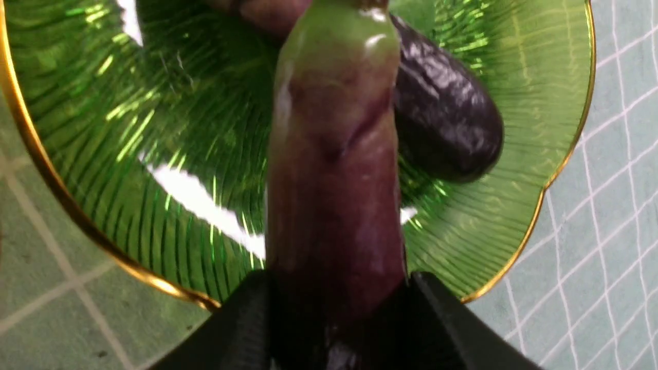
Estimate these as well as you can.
Q: Is the spot at pixel (136, 199) further away from the camera than the spot at pixel (383, 178)? (yes/no)
A: Yes.
Q: Please tell me the depth of the spot at pixel (135, 17) as seen from the camera.
A: 0.147 m.
Q: Depth-wise, which is further back, the spot at pixel (47, 240) or the spot at pixel (583, 315)?
A: The spot at pixel (583, 315).
